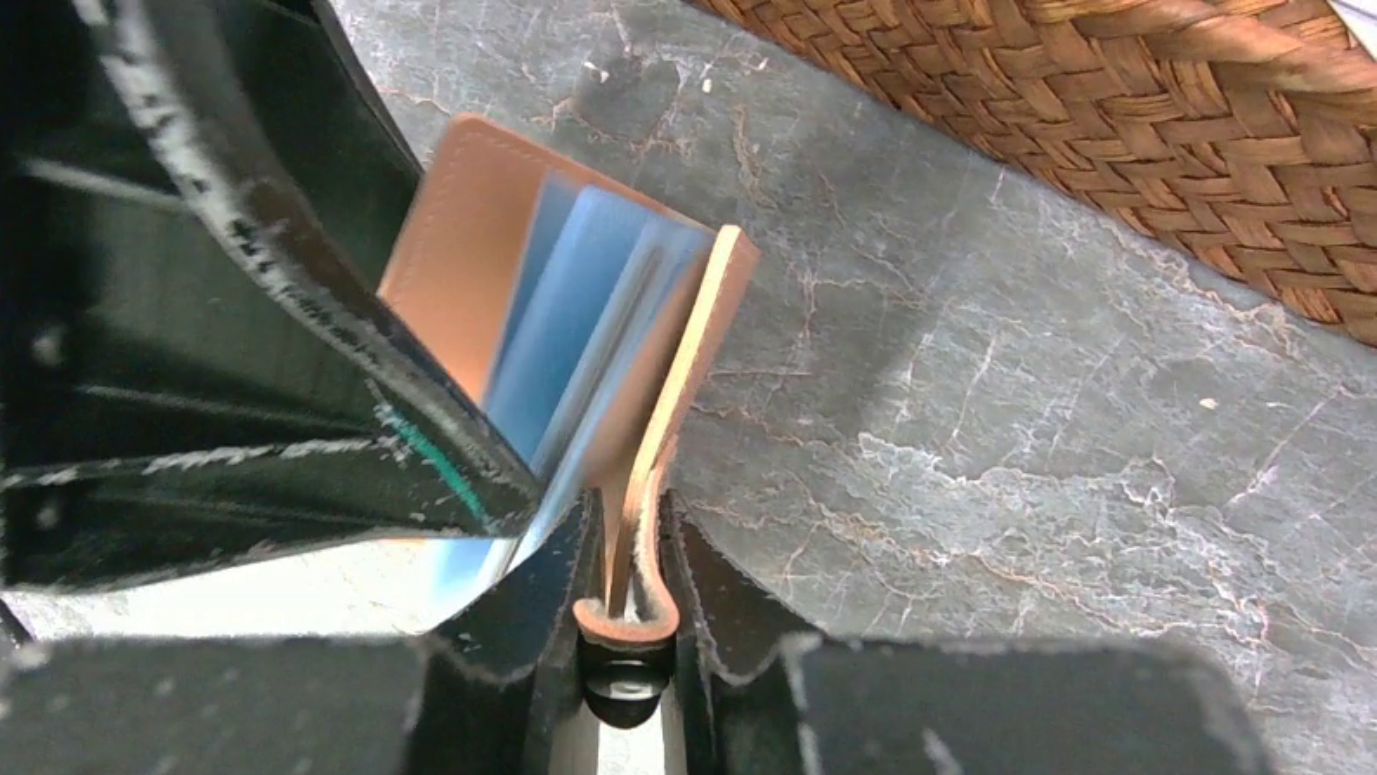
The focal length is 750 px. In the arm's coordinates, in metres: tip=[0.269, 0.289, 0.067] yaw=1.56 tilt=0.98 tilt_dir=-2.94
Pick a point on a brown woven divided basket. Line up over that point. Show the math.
Brown woven divided basket: at (1185, 108)
Spot straight below the gripper: (695, 491)
Error right in the picture ≈ 0.096 m
Error up in the picture ≈ 0.065 m
Picture right, in the arm's axes = (cos(yaw), sin(yaw)) = (cos(1.56), sin(1.56)) = (0.011, 1.000)
Picture up, in the arm's axes = (-sin(yaw), cos(yaw)) = (-1.000, 0.011)
Move = error right × picture right + error up × picture up = 0.096 × (0.011, 1.000) + 0.065 × (-1.000, 0.011) = (-0.064, 0.097) m
Goal = tip + move = (0.269, 0.289) + (-0.064, 0.097) = (0.205, 0.386) m
Distance to move = √((-0.064)² + 0.097²) = 0.116 m
Lined up before the move (within 0.02 m)? 0.116 ≥ 0.02, so no
